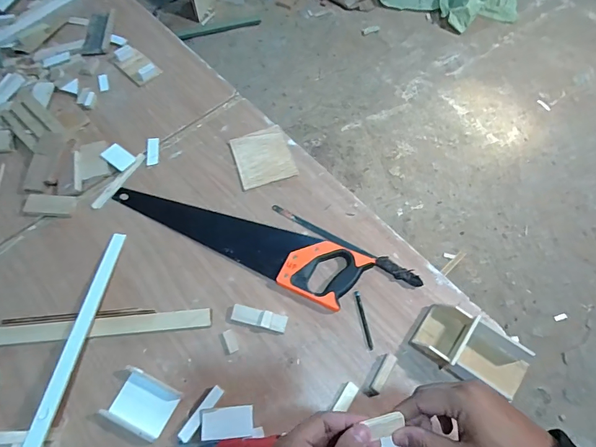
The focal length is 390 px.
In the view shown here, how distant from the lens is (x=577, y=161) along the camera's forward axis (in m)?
1.75

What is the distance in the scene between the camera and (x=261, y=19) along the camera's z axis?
89.79 inches

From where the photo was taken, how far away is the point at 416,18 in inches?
90.10

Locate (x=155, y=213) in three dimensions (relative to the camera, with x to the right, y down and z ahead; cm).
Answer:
(-28.8, -2.1, 78.3)

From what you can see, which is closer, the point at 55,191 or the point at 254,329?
the point at 254,329

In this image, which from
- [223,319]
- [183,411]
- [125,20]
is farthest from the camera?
[125,20]

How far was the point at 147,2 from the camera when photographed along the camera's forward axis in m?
2.36

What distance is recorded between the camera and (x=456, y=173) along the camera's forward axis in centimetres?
172.5

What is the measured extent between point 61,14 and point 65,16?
15 millimetres

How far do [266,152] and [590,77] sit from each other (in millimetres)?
2072

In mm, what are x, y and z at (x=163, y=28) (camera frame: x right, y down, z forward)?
(-361, -525, 1045)

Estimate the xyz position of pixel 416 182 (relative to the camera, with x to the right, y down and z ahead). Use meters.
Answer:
(0.520, -0.181, 1.712)

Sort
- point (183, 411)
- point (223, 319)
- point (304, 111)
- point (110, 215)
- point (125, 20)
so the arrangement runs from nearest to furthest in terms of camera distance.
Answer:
point (183, 411) < point (223, 319) < point (110, 215) < point (125, 20) < point (304, 111)

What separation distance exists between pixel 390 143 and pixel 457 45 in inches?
34.47

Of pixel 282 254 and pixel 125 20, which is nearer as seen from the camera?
pixel 282 254

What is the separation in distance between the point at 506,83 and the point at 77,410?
7.217ft

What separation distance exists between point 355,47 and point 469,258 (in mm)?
1329

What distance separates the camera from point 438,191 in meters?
1.69

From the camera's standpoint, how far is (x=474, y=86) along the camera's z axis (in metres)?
2.02

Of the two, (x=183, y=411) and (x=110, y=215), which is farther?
(x=110, y=215)

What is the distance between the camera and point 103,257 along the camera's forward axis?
0.73 meters

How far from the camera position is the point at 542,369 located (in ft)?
4.37

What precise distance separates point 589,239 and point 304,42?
1698mm
